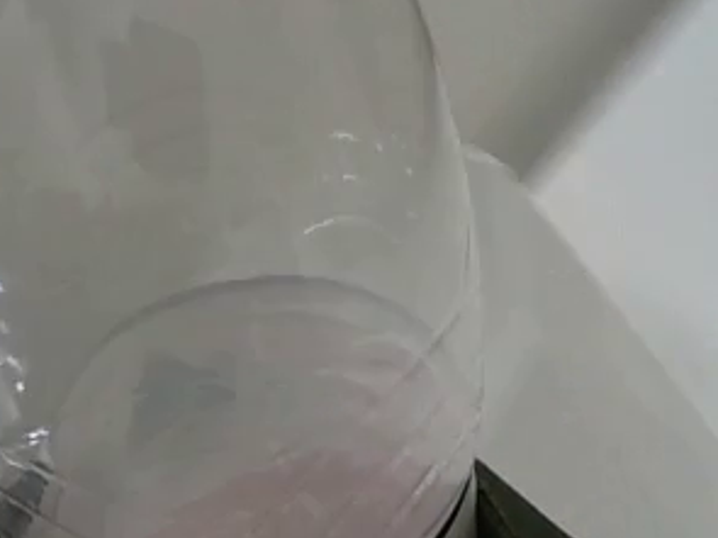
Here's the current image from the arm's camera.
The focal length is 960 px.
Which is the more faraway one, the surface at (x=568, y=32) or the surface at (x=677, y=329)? I think the surface at (x=568, y=32).
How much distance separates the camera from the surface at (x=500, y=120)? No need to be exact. Maybe 32 inches.
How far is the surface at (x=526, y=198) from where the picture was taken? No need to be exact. Around 15 inches.
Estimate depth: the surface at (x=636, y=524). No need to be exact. The surface at (x=636, y=524) sits about 17 inches away.
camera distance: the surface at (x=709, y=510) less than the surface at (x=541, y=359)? No
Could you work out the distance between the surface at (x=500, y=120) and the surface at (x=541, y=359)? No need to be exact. Around 20 inches, point to point.
